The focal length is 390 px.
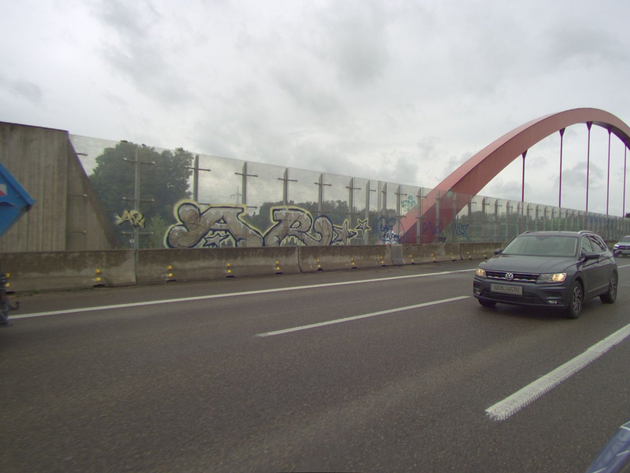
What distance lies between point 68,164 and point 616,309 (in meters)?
14.1

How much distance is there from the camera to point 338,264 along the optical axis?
54.5ft

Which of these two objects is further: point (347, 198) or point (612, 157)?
point (612, 157)

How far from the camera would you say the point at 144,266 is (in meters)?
11.9

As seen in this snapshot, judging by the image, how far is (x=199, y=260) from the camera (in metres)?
13.0

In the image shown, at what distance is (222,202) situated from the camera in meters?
14.5

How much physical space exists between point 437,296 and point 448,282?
10.2ft

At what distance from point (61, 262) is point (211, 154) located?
19.4ft

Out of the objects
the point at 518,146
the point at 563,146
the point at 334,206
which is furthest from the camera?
the point at 563,146

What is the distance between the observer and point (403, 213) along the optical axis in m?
21.5

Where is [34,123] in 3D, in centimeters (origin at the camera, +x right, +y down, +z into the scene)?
(-772, -298, 1081)

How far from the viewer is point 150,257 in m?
12.0

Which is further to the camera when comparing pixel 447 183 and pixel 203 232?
pixel 447 183

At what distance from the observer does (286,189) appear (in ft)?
54.3

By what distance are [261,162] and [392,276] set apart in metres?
6.63

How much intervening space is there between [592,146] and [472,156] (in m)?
29.2

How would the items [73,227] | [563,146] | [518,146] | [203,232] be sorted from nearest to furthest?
[73,227] < [203,232] < [518,146] < [563,146]

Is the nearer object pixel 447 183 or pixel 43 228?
pixel 43 228

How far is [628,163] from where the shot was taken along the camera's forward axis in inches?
2394

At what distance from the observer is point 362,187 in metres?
19.3

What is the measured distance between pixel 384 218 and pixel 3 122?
15542mm

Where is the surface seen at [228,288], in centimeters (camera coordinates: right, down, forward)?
(-235, 137, 1072)

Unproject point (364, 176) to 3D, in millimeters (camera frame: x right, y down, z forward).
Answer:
(2474, -2895, 19550)
